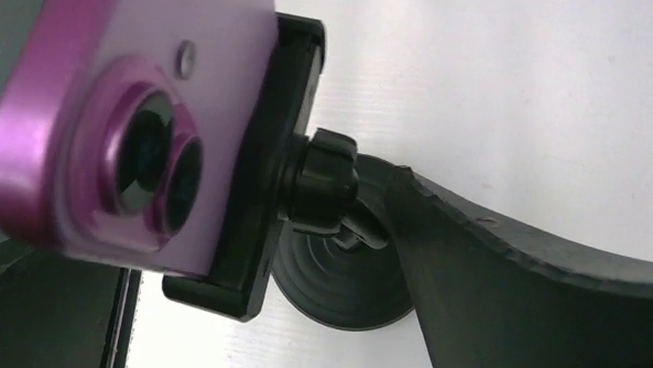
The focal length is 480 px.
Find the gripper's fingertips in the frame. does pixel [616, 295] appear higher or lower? Pixel [616, 295] is lower in the frame.
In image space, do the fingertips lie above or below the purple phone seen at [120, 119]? The fingertips appear below the purple phone seen at [120, 119] in the image.
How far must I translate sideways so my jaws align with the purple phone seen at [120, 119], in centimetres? Roughly 1.5 cm to the left for the purple phone seen at [120, 119].
